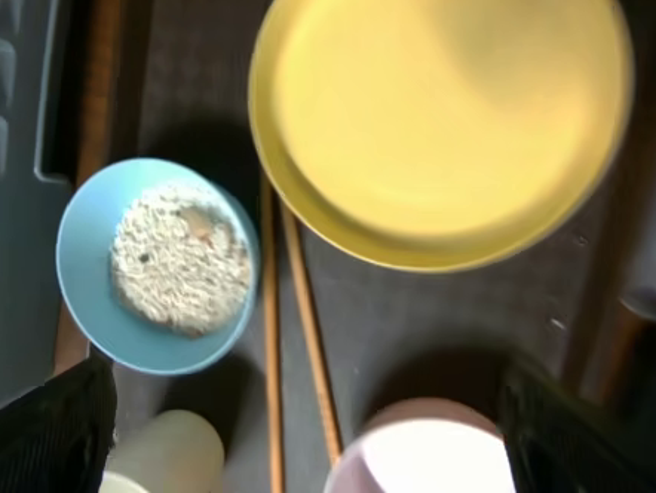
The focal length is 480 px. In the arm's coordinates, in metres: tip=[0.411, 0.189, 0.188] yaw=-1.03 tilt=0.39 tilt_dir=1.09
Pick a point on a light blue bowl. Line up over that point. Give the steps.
Light blue bowl: pixel (143, 345)
Spot straight below the gripper: (369, 257)
Offset right in the picture: about -0.132 m
Offset up in the picture: about -0.056 m
Picture right, in the arm's axes = (cos(yaw), sin(yaw)) = (cos(-1.03), sin(-1.03)) = (0.515, -0.857)
Picture up, in the arm's axes = (-sin(yaw), cos(yaw)) = (0.857, 0.515)
Move = offset right * picture right + offset up * picture up = -0.132 * (0.515, -0.857) + (-0.056) * (0.857, 0.515) = (-0.116, 0.084) m
Goal = tip + move = (0.411, 0.189) + (-0.116, 0.084) = (0.295, 0.273) m
Distance to move = sqrt((-0.116)^2 + 0.084^2) = 0.143 m
Lined up already (within 0.02 m)? 0.143 >= 0.02, so no
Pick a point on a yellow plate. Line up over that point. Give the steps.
Yellow plate: pixel (443, 70)
Spot straight below the gripper: (369, 257)
Offset right in the picture: about 0.036 m
Offset up in the picture: about 0.100 m
Picture right, in the arm's axes = (cos(yaw), sin(yaw)) = (cos(-1.03), sin(-1.03)) = (0.515, -0.857)
Picture up, in the arm's axes = (-sin(yaw), cos(yaw)) = (0.857, 0.515)
Move = offset right * picture right + offset up * picture up = 0.036 * (0.515, -0.857) + 0.100 * (0.857, 0.515) = (0.104, 0.021) m
Goal = tip + move = (0.411, 0.189) + (0.104, 0.021) = (0.515, 0.210) m
Distance to move = sqrt(0.104^2 + 0.021^2) = 0.106 m
Lined up already (within 0.02 m)? 0.106 >= 0.02, so no
